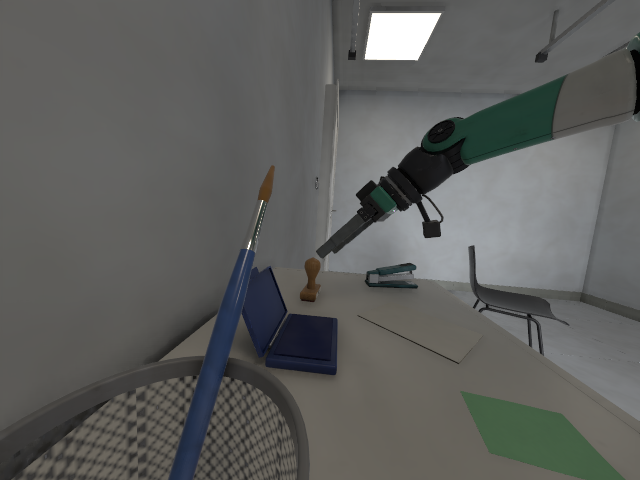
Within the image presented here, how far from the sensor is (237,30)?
1.209 ft

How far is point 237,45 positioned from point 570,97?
451 millimetres

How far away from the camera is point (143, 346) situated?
228mm

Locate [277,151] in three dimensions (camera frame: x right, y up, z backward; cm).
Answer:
(-12.1, 25.2, -64.2)

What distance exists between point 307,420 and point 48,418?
0.157m

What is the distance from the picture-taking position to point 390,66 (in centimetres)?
258.2

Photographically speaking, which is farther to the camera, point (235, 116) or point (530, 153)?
point (530, 153)

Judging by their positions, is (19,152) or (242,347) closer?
(19,152)

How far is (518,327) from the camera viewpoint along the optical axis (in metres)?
2.190

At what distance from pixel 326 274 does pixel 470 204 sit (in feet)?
10.903

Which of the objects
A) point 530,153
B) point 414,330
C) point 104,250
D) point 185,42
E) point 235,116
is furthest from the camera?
point 530,153

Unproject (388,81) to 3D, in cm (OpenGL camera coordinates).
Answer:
(87.1, 201.6, -286.5)

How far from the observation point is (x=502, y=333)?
0.344 m

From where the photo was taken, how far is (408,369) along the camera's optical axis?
243mm

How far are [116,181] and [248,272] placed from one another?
17.4cm

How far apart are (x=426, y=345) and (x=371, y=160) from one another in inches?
126.50

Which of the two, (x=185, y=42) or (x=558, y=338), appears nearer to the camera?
(x=185, y=42)

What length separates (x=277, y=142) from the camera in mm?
635

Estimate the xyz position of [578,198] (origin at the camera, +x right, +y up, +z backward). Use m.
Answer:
(3.463, 0.556, -3.017)

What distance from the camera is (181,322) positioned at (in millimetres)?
284

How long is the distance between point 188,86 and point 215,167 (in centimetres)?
10.1

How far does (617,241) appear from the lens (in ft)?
9.137

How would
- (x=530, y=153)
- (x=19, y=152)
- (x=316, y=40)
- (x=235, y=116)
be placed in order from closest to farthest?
(x=19, y=152), (x=235, y=116), (x=316, y=40), (x=530, y=153)
